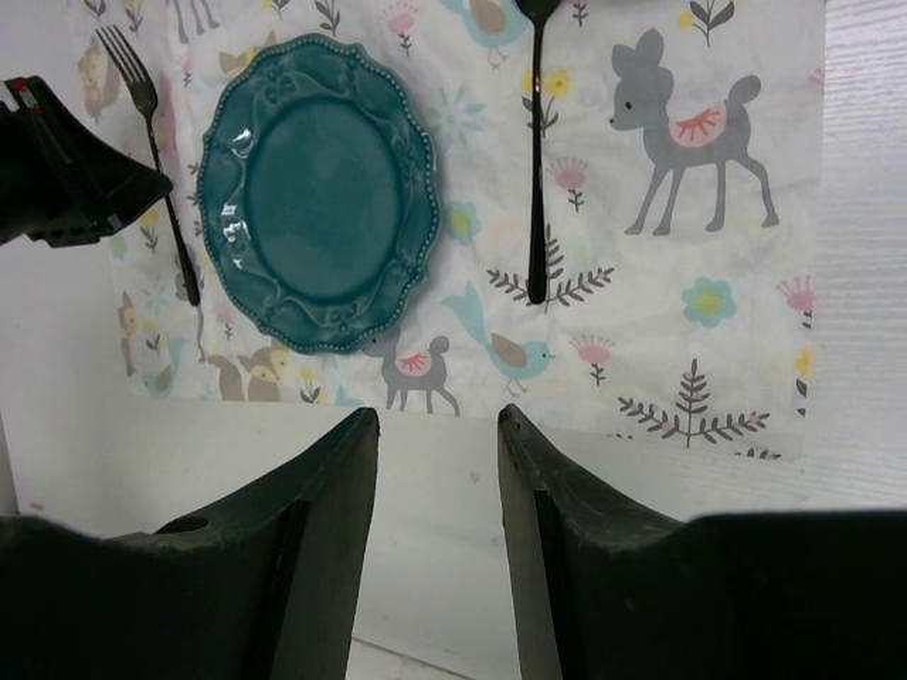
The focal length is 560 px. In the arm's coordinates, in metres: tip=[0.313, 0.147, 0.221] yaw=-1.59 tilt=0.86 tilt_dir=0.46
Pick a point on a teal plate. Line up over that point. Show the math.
Teal plate: at (319, 176)
Where the gripper would land: (608, 337)
Error right in the image ≈ -0.194 m
Error up in the image ≈ 0.103 m
Image right, in the arm's axes = (cos(yaw), sin(yaw)) = (cos(-1.59), sin(-1.59)) = (-0.019, -1.000)
Image up, in the arm's axes = (-sin(yaw), cos(yaw)) = (1.000, -0.019)
Move = error right · image right + error up · image up = -0.194 · (-0.019, -1.000) + 0.103 · (1.000, -0.019) = (0.107, 0.192) m
Target = tip + move = (0.313, 0.147) + (0.107, 0.192) = (0.420, 0.339) m
Length of the move = √(0.107² + 0.192²) = 0.220 m
Already lined up (within 0.02 m)? 0.220 ≥ 0.02, so no
